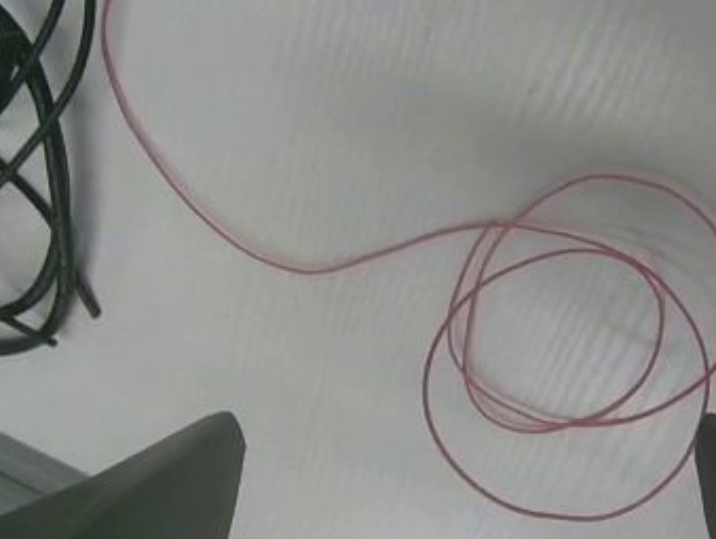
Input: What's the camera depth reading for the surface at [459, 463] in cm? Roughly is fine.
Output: 27
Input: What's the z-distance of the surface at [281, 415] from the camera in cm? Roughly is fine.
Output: 29
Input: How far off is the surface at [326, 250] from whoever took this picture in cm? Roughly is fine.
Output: 27
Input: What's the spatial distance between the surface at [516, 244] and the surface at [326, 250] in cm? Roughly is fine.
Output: 6
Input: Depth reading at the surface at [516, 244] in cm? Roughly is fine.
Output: 24
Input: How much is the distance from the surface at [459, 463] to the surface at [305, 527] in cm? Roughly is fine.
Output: 7
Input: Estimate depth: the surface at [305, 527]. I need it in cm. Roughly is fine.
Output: 30
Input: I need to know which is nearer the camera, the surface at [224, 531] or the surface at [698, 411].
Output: surface at [224, 531]
